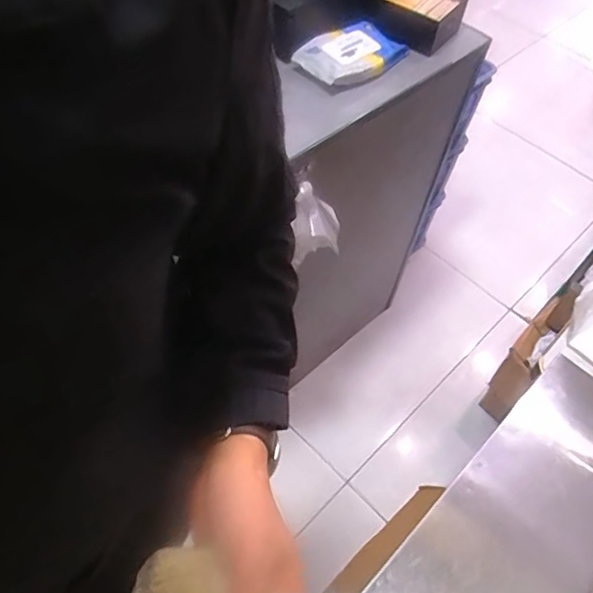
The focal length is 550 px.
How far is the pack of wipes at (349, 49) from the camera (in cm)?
87.0
